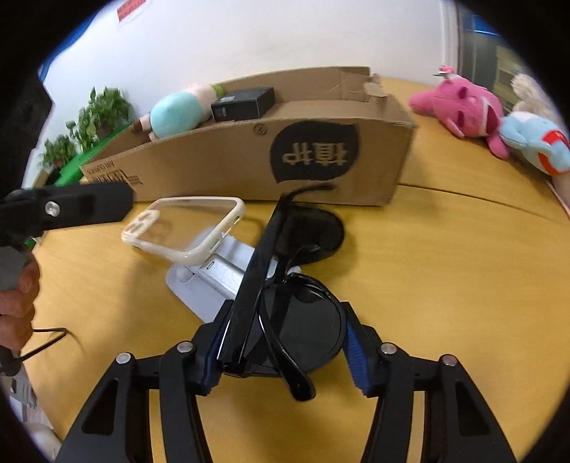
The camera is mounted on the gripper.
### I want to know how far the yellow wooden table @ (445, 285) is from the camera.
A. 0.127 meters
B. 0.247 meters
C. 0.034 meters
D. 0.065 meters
A

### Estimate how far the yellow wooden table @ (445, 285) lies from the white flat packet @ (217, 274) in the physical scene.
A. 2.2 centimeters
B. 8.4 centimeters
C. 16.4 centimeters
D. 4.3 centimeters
C

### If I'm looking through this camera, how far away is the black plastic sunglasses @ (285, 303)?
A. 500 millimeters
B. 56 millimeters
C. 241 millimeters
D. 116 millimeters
D

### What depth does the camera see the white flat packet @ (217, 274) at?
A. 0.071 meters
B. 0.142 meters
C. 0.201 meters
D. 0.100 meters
B

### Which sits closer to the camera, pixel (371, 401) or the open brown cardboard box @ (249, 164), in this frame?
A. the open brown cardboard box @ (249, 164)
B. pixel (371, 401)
B

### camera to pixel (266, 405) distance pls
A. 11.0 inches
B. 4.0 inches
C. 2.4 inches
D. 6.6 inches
B

